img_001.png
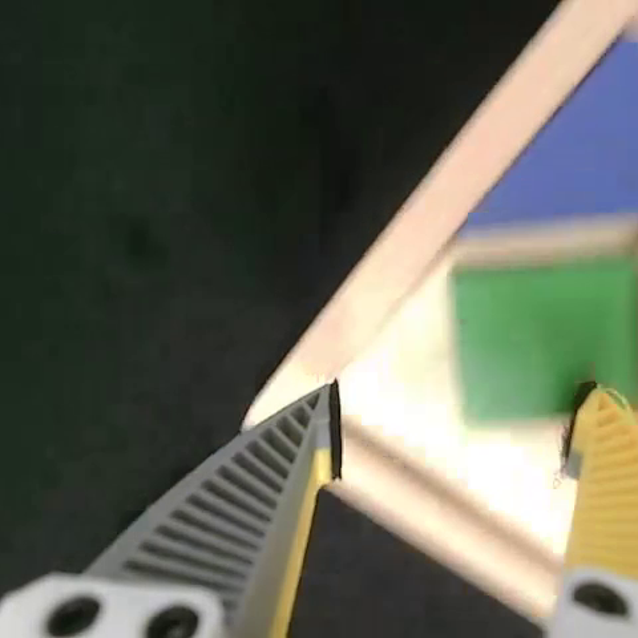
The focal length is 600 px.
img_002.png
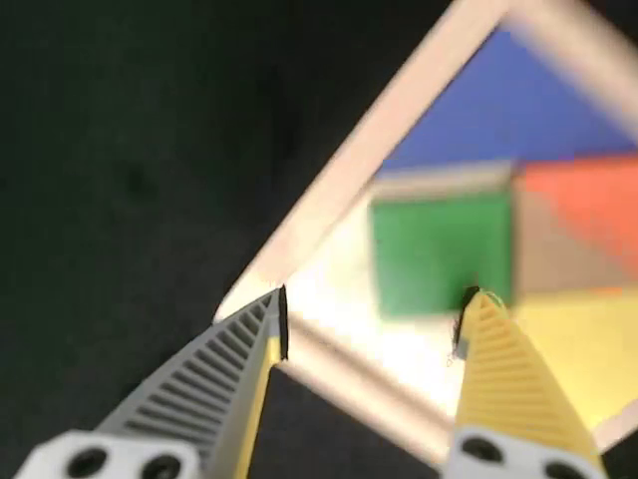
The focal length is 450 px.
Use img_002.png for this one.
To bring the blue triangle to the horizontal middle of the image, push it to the left.
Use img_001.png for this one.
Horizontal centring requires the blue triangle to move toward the left.
